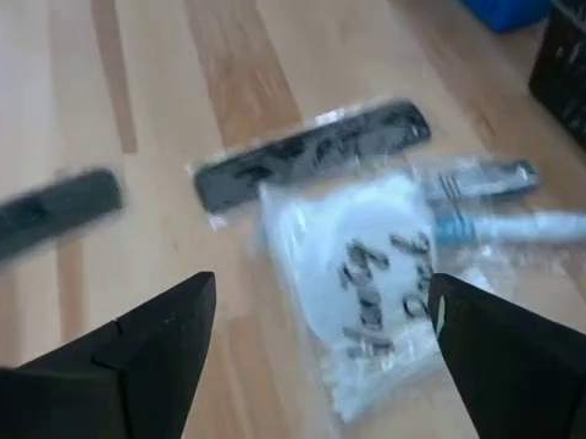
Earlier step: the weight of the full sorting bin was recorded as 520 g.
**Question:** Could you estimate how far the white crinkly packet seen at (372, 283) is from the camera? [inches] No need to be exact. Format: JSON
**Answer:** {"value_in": 6}

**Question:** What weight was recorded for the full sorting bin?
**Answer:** The recorded weight was 520 g.

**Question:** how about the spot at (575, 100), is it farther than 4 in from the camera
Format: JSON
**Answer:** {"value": true}

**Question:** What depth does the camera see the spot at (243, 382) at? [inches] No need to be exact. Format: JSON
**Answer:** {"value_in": 6}

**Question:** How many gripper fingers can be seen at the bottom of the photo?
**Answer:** Two fingers.

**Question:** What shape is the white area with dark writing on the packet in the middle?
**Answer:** It is roughly round, like a disc.

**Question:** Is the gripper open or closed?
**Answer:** It is open.

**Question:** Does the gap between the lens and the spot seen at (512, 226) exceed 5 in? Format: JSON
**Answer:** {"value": true}

